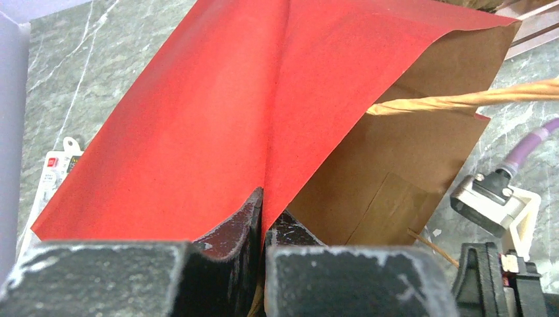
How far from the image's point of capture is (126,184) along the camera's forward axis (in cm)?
22.1

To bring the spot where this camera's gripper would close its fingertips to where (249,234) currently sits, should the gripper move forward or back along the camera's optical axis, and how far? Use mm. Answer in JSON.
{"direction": "back", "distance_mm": 62}

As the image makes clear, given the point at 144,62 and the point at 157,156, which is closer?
the point at 157,156

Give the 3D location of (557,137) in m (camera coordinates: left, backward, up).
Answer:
(-0.289, -0.292, 0.023)

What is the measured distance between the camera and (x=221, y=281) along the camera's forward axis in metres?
0.05

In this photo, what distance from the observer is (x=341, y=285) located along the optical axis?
0.03 m

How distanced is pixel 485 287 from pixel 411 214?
0.13m

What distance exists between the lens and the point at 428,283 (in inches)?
1.22

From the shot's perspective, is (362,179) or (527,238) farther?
(362,179)

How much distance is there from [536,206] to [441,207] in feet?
0.38

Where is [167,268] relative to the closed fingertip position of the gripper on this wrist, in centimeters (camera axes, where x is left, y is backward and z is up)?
(0.7, 11.7, 0.5)

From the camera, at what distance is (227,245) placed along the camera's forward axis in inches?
3.02

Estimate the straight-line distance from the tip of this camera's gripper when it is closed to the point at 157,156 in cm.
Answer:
10.7

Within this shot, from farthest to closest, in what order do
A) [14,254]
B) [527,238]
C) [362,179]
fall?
[14,254] > [362,179] > [527,238]

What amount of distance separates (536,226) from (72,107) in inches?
23.17

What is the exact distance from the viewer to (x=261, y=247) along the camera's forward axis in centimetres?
9.4

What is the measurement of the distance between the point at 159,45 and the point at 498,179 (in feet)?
1.41

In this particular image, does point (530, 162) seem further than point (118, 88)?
No

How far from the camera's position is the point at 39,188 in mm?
383

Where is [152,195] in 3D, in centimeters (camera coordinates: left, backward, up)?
(9.2, -20.7, -2.6)

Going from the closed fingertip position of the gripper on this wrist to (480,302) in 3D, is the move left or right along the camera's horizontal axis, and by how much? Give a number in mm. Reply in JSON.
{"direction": "right", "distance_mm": 119}

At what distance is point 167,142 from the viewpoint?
0.691ft

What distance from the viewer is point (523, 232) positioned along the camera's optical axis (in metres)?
0.18

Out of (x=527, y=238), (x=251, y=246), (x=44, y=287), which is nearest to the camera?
(x=44, y=287)

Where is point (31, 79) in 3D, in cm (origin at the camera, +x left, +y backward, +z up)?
(38.7, -44.0, 12.6)

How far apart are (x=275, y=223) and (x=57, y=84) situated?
0.49 metres

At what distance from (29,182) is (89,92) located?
0.15 m
